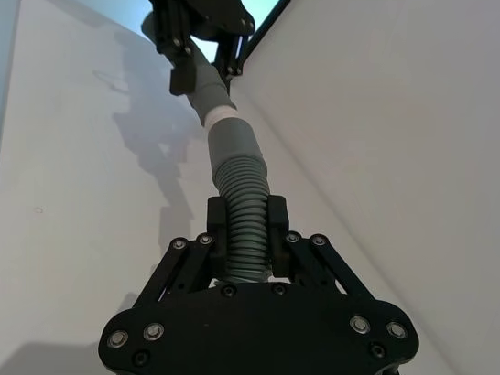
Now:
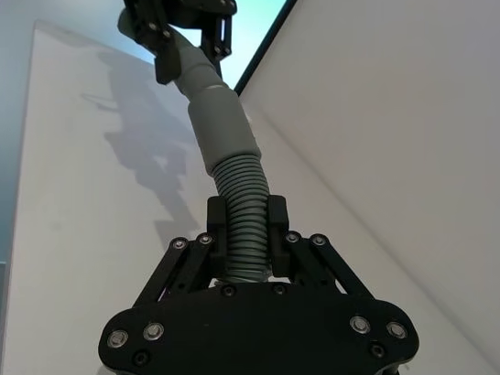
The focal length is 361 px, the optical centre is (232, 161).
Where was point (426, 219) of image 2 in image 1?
[407, 223]
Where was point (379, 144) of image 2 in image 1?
[369, 143]
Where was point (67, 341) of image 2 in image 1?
[44, 335]
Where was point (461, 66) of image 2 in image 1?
[461, 74]
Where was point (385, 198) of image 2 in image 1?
[369, 198]
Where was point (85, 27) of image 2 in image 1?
out of view
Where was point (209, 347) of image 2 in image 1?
on the gripper
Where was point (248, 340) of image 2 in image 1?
on the gripper
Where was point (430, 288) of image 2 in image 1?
[404, 290]
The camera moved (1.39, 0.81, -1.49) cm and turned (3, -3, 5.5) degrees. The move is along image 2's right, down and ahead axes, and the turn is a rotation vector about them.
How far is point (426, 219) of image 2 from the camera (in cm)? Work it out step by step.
In image 1: (407, 223)
Lens distortion: small
Corrected for the turn = (407, 223) rotated by (-3, 3, -5.5) degrees = (439, 226)
Parallax in x = 439 - 426 = 13 px
Pixels from centre = 439 - 232 = 207 px
Depth = (focal length × move right - pixels from centre × move ahead) / parallax = (361 × 1.39 - 207 × (-1.49)) / 13 = (501.79 - (-308.43)) / 13 = 810.22 / 13 = 62.3 cm
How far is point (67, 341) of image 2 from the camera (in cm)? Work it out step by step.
In image 1: (44, 335)
Lens distortion: small
Corrected for the turn = (44, 335) rotated by (-3, 3, -5.5) degrees = (81, 371)
Parallax in y = 371 - 341 = 30 px
Pixels from centre = 371 - 161 = 210 px
Depth = (focal length × move down - pixels from centre × move ahead) / parallax = (361 × 0.81 - 210 × (-1.49)) / 30 = (292.41 - (-312.9)) / 30 = 605.31 / 30 = 20.2 cm
